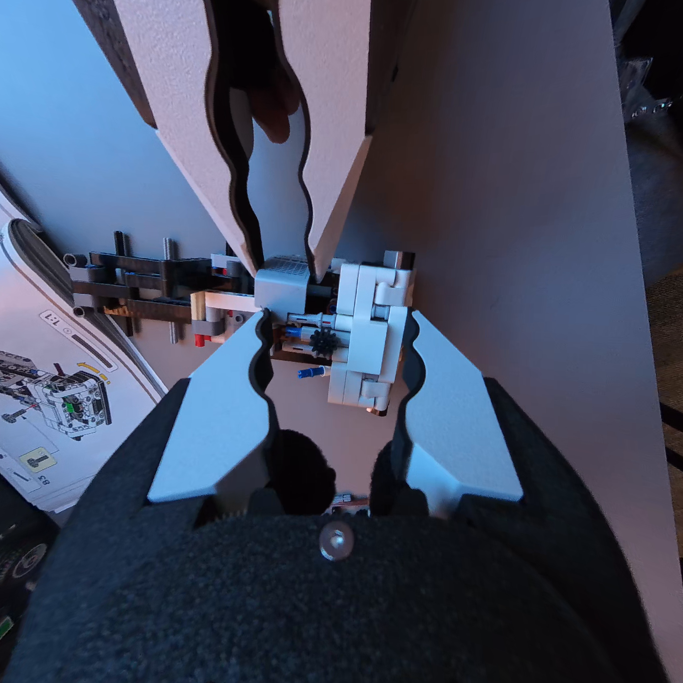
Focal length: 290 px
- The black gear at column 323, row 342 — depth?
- Approximately 13 cm.
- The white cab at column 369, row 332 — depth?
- Approximately 13 cm.
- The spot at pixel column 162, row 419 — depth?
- Approximately 8 cm.
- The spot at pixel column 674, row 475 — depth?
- Approximately 107 cm.
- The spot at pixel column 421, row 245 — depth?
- Approximately 18 cm.
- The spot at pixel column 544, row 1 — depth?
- Approximately 14 cm.
